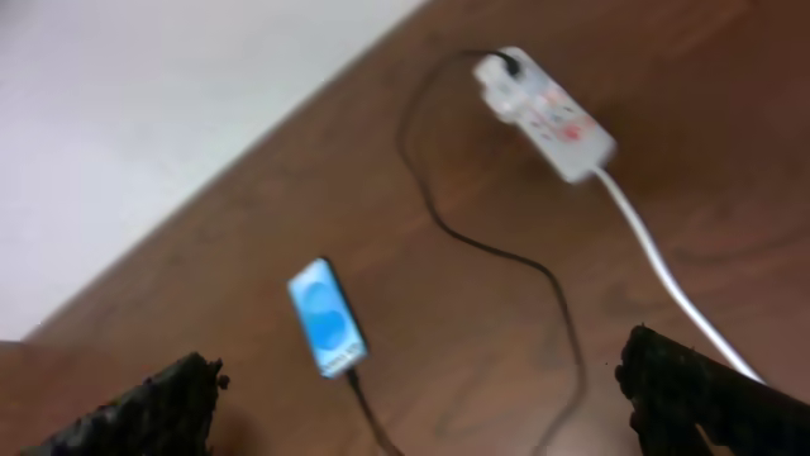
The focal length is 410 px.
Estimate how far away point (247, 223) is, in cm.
69.8
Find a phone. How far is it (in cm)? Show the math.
Location: (336, 341)
Opposite edges: (306, 267), (346, 369)
Apparent span = √((346 − 306)² + (369 − 267)²) = 110 px
Physical span ≈ 15.8 cm
Depth = focal length × physical span ÷ apparent span = 410 × 15.8 ÷ 110 = 58.9 cm
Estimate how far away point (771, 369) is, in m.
0.349
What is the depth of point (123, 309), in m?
0.783
